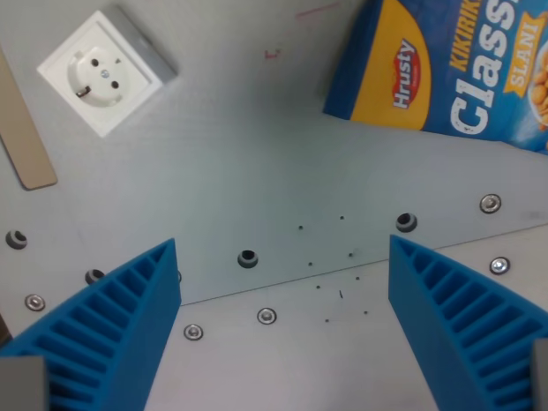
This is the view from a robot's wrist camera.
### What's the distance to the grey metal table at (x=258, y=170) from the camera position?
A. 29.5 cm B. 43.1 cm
B.

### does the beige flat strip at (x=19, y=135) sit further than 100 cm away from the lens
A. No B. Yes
A.

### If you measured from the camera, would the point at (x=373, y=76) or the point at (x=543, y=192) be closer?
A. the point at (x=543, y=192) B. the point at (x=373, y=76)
B.

